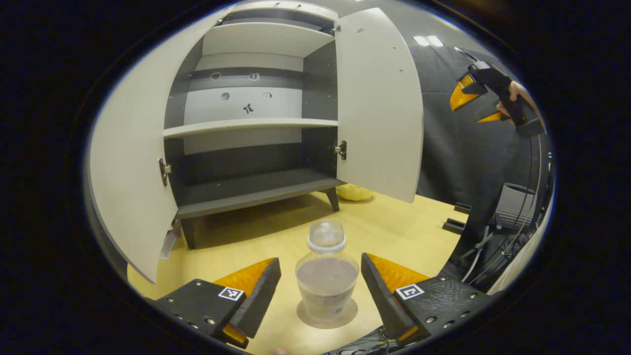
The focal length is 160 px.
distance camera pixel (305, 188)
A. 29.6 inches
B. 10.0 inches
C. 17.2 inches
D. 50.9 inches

C.

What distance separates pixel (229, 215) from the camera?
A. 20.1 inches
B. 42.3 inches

A.

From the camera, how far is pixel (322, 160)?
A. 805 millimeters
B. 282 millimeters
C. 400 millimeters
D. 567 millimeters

D.

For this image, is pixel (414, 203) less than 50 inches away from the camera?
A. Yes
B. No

A.

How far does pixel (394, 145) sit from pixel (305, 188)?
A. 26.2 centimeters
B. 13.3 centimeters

A.

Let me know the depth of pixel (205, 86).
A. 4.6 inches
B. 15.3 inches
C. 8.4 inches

B.

